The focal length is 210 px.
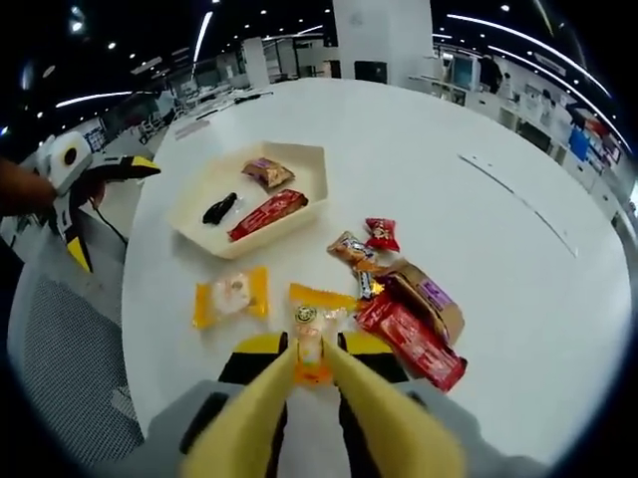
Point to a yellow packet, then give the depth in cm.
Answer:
[230, 296], 15.3 cm

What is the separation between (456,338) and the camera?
11.6 cm

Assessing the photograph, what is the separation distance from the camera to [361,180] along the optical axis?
0.865 feet

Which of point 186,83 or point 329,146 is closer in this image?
point 329,146

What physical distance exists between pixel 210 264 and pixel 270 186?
0.386 feet

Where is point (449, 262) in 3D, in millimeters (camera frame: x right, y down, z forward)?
(127, 20, 171)

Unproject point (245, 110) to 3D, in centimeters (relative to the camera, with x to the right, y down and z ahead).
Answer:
(-27.9, -52.8, 68.9)

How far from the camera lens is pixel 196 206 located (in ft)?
0.84

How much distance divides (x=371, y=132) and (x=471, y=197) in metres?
0.24

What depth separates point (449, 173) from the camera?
26.4 cm

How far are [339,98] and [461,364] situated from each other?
80.1 cm

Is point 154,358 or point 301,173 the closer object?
point 154,358

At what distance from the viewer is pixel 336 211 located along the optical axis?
229 millimetres

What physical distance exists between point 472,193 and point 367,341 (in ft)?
0.87

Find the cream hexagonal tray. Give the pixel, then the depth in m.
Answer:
(311, 159), 0.276 m

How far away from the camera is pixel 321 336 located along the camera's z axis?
0.12 meters

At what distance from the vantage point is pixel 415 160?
291 mm

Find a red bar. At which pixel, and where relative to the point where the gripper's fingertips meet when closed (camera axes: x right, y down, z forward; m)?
(267,214), offset (-0.060, -0.083, 0.083)

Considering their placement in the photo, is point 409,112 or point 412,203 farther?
point 409,112

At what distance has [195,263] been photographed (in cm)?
20.4

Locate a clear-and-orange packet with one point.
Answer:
[311, 344]

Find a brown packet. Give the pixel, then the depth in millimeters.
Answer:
[267,173], 256 millimeters
